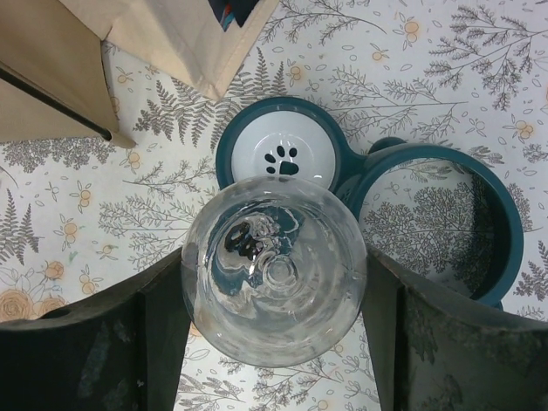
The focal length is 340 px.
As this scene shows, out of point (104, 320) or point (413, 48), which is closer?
point (104, 320)

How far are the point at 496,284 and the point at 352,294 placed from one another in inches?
8.11

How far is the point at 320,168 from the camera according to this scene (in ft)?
0.986

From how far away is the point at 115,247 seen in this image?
1.090ft

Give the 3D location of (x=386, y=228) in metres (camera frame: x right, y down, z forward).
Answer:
(0.104, 0.021, 0.315)

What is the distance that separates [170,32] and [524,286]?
1.193 feet

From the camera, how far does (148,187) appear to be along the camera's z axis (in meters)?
0.333

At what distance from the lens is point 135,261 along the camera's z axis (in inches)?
13.00

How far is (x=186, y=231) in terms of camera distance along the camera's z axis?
0.328 m

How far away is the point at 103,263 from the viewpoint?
33.2 cm

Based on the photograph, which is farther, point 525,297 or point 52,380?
point 525,297

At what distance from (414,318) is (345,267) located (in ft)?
0.134

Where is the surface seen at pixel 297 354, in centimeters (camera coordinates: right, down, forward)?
(0.8, 5.3, 12.0)

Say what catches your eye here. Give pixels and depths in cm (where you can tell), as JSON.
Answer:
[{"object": "small white-lined dish", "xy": [284, 154], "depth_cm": 30.2}, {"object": "larger teal ring", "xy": [503, 232]}, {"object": "clear water bottle", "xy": [274, 267]}]

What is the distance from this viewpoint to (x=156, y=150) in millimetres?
334

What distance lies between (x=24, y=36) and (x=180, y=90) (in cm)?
12.4

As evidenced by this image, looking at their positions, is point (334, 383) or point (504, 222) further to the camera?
point (334, 383)

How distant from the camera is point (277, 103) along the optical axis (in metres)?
0.292
